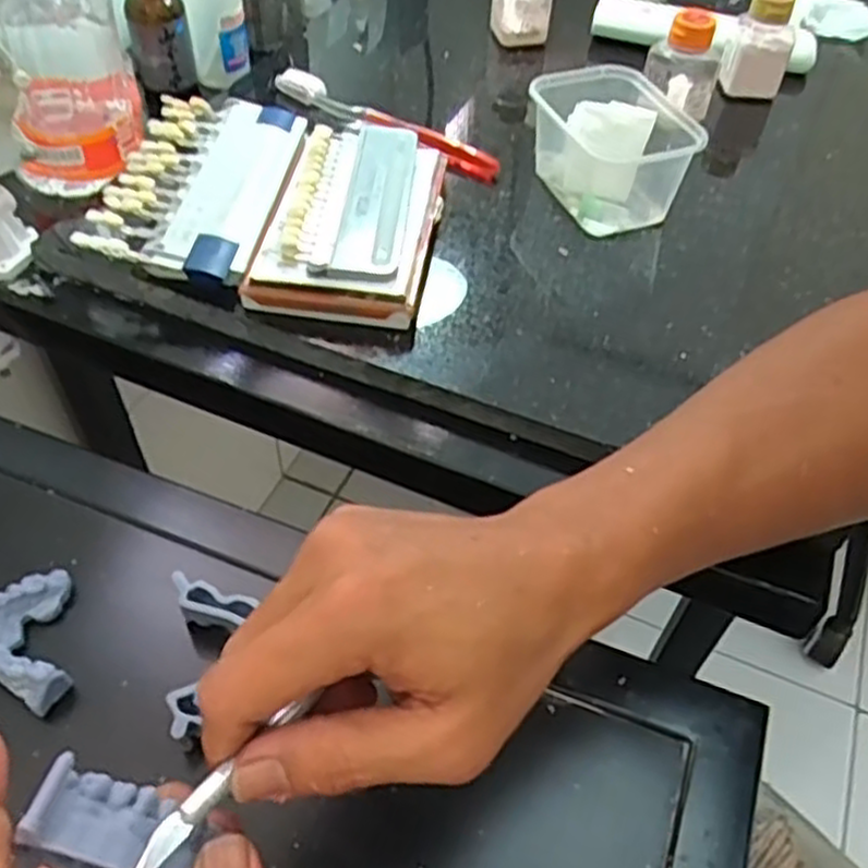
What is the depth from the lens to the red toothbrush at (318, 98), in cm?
56.7
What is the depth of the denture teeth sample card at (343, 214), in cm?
48.8
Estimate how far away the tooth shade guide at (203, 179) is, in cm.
50.4
